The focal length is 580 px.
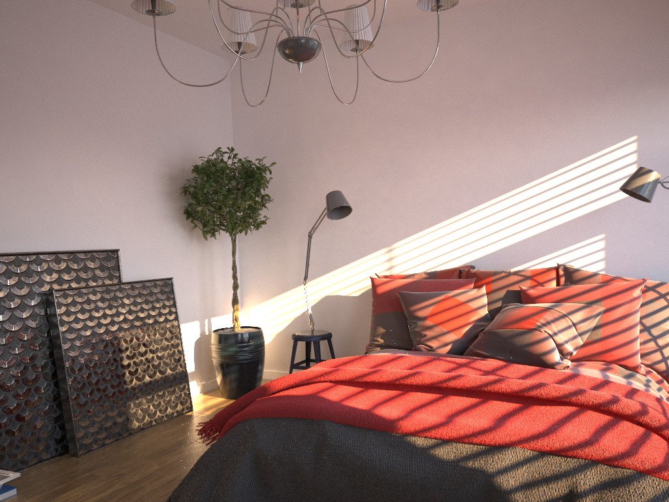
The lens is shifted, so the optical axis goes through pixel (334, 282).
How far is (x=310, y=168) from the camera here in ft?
16.3

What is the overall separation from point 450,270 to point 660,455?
7.80 ft

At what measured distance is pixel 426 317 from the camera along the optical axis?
3.71 meters

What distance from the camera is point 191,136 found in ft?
15.7

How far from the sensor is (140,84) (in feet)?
14.1

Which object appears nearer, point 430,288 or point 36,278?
point 36,278

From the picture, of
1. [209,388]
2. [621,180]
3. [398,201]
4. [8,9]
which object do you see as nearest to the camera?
[8,9]

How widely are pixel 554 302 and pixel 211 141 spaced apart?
313 cm

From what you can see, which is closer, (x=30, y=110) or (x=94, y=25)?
(x=30, y=110)

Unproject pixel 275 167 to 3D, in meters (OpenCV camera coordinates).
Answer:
(-0.52, -1.02, 5.12)

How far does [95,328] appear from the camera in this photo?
370 centimetres

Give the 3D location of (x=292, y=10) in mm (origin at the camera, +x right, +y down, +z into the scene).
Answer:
(-304, -1965, 4180)

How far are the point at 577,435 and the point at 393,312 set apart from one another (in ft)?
6.45

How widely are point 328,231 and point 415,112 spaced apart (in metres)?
1.19

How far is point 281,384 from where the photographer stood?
9.32ft

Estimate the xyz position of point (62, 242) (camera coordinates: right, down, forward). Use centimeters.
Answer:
(-174, -26, 371)

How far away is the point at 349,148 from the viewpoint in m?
4.79

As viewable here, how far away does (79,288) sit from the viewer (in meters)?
3.62

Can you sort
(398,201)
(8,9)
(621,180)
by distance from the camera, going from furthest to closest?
(398,201), (621,180), (8,9)

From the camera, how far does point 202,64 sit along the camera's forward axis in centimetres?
493

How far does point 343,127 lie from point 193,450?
279 centimetres

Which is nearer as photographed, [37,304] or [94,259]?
[37,304]

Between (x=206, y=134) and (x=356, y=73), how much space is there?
1.37 metres
